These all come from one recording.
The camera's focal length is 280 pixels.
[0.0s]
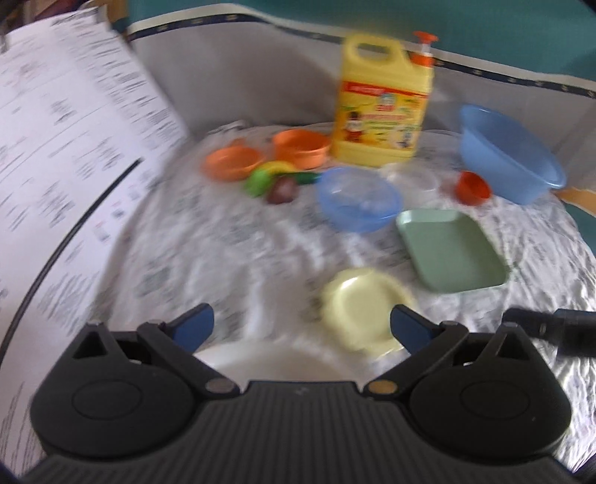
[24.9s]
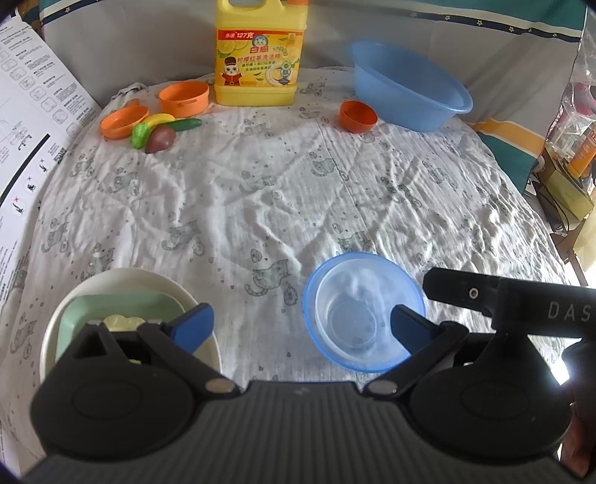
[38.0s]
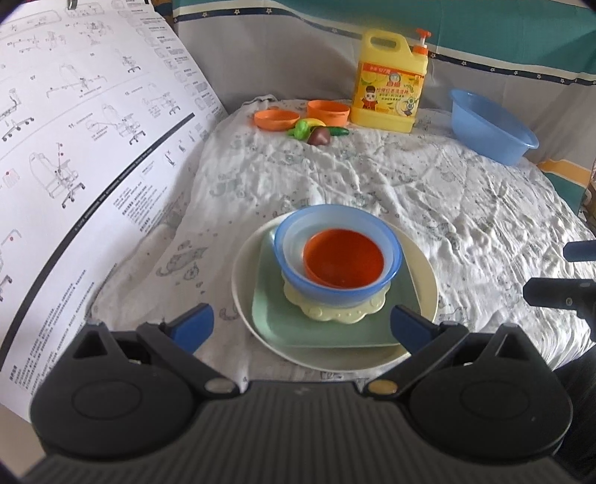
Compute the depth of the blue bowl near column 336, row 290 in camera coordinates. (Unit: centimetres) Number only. 19.1
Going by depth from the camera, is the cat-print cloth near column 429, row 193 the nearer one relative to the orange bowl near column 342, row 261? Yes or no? No.
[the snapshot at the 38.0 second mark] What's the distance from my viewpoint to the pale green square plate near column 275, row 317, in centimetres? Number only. 22.3
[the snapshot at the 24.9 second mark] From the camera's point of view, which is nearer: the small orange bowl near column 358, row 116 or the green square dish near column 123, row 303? green square dish
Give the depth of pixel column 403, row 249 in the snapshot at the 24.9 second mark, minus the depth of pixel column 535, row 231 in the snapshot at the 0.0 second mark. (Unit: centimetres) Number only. -6.3
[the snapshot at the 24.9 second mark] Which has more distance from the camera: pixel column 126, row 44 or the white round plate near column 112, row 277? pixel column 126, row 44
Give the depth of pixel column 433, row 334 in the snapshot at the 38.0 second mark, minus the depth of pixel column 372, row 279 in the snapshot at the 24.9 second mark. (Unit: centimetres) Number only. -17.0
